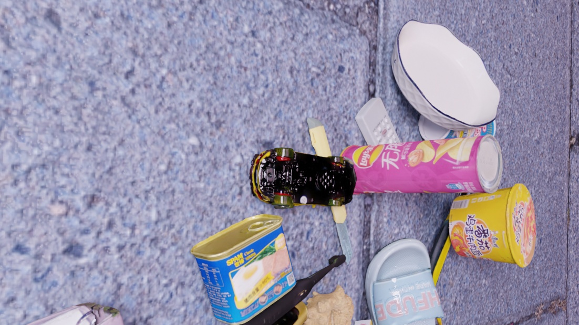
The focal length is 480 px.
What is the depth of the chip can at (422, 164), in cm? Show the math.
Edges: (355, 174), (502, 163)
True size across the line of sight ~ 19.1 cm
Apparent size = sqrt((502 - 355)**2 + (174 - 163)**2) = 147 px
Depth = focal length * true size / apparent size = 480 * 19.1 / 147 = 62.4 cm
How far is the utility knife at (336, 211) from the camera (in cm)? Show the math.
Edges: (311, 118), (351, 257)
True size across the line of sight ~ 19.6 cm
Apparent size = sqrt((351 - 311)**2 + (257 - 118)**2) = 145 px
Depth = focal length * true size / apparent size = 480 * 19.6 / 145 = 64.9 cm
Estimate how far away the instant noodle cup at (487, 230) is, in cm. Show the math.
Edges: (448, 225), (535, 225)
True size across the line of sight ~ 14.9 cm
Apparent size = 535 - 448 = 87 px
Depth = focal length * true size / apparent size = 480 * 14.9 / 87 = 82.2 cm
